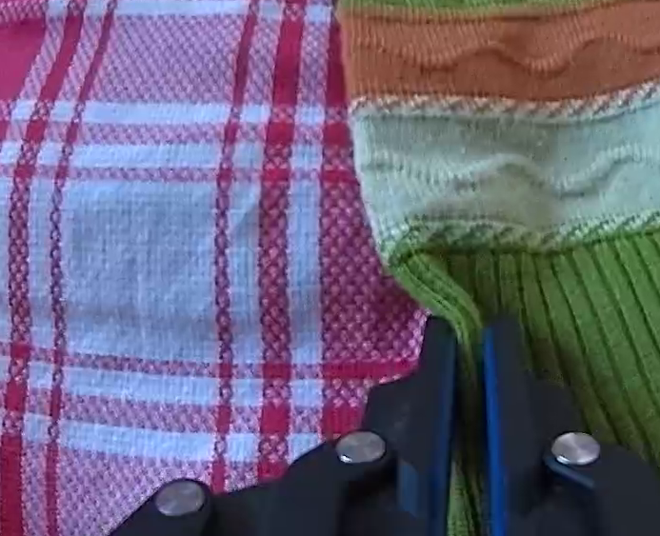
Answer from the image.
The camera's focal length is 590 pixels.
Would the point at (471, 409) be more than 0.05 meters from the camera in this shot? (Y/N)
Y
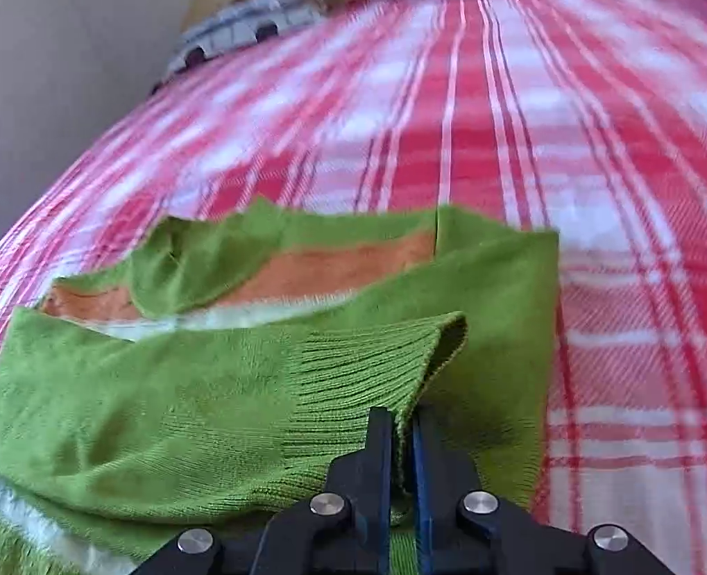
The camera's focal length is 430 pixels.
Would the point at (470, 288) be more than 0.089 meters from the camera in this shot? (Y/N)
Y
